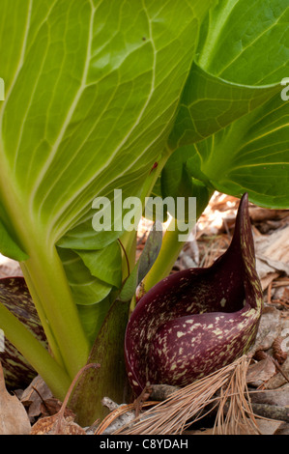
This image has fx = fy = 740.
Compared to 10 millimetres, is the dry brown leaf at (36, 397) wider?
Yes.

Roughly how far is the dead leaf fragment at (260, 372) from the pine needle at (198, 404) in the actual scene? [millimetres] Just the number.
61

